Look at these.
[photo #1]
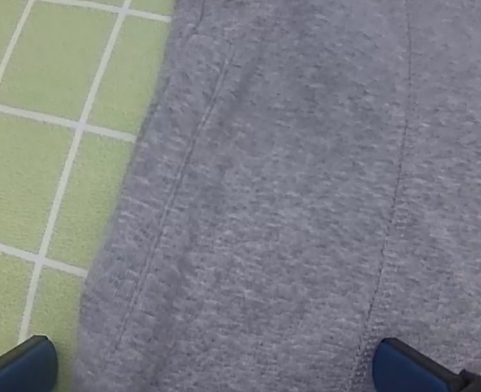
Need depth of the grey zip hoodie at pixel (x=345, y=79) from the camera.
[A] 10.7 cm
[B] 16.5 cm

B

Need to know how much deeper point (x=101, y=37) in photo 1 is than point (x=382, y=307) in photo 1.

2.4 cm

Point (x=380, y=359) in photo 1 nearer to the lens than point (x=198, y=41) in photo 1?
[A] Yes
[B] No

A

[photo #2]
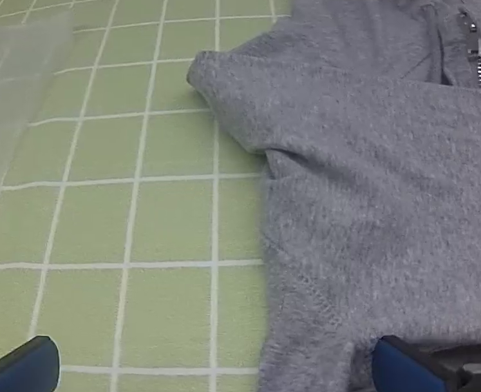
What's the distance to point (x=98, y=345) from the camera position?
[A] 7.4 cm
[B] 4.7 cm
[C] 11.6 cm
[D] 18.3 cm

D

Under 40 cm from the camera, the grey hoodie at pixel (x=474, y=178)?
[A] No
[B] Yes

B

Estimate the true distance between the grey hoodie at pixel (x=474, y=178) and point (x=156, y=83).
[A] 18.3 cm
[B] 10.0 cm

A

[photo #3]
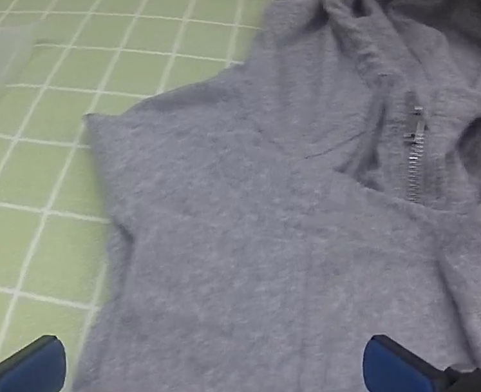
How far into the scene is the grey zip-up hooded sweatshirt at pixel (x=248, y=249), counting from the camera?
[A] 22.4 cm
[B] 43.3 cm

A

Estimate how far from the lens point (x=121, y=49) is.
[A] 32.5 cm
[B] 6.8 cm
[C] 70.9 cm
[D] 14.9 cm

A

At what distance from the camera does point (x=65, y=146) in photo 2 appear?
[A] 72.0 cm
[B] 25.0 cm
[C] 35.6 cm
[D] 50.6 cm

B

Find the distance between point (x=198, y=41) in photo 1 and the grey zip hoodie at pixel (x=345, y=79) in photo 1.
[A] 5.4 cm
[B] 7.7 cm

A

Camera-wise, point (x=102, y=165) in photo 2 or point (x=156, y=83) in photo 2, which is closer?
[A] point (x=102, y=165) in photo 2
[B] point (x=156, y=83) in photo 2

A

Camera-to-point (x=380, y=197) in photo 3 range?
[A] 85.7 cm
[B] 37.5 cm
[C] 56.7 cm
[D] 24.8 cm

D

